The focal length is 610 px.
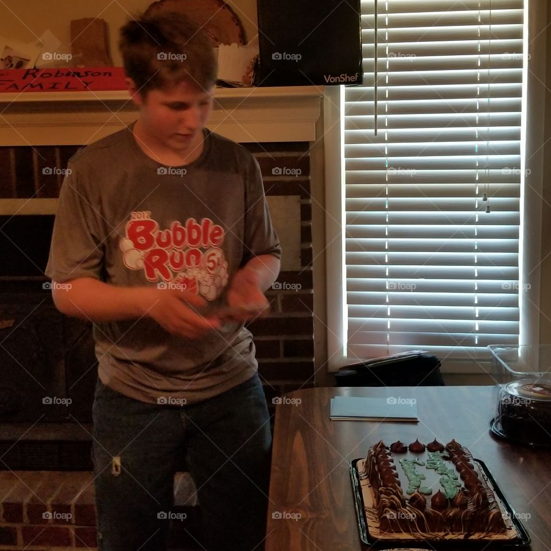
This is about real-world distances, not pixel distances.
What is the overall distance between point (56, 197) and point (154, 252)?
3.00 feet

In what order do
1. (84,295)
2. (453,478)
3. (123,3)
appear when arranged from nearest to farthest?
1. (453,478)
2. (84,295)
3. (123,3)

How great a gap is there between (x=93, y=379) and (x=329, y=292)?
0.89m

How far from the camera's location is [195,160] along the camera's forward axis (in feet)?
4.47

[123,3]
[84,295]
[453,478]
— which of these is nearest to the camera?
[453,478]

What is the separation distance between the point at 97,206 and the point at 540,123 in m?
1.55

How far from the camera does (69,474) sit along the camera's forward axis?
213cm

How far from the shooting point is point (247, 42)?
206cm

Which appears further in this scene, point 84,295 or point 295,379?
point 295,379

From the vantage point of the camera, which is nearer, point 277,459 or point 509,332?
point 277,459

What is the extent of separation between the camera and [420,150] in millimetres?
2123

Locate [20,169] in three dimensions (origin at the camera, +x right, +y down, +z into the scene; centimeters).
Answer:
(-86, -36, 206)

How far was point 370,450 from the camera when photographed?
3.77ft

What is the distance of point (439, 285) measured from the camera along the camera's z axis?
85.4 inches

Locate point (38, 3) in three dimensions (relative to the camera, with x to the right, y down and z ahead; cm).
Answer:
(-82, -94, 211)

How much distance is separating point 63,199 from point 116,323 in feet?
0.94

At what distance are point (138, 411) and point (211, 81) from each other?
29.0 inches

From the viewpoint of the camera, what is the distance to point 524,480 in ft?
3.59

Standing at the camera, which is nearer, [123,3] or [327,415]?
[327,415]

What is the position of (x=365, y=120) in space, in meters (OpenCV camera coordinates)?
(0.32, -0.54, 2.14)

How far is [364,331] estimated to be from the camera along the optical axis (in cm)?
222

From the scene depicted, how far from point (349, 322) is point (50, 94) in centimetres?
127

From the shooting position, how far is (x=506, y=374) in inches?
53.7
